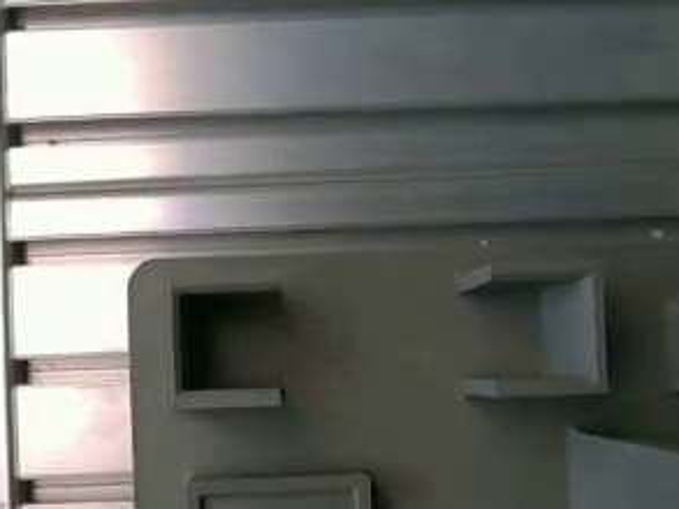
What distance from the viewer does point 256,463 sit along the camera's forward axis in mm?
292

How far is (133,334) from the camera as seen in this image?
0.967 ft

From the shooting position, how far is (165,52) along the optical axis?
0.31m

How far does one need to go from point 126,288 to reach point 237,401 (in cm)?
6.9

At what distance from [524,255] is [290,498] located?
0.364 feet

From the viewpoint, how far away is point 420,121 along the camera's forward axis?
31.9 centimetres

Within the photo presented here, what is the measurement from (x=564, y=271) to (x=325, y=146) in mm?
92

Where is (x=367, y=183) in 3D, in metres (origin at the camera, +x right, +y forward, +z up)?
(0.009, 0.315, 0.023)

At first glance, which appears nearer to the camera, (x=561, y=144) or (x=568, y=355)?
(x=568, y=355)

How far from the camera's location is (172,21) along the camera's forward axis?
316 millimetres

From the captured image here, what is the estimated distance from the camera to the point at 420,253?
1.007 feet

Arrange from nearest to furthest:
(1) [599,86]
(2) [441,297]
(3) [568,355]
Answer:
(3) [568,355] < (2) [441,297] < (1) [599,86]

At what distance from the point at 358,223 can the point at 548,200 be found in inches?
2.55

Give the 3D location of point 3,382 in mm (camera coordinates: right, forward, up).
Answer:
(-111, 294, -42)

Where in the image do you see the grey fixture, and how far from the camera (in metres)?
(434,454), 0.299 metres

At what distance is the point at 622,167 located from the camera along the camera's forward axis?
0.32 m

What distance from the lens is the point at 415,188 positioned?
31.6cm

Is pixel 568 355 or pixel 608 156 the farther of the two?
pixel 608 156
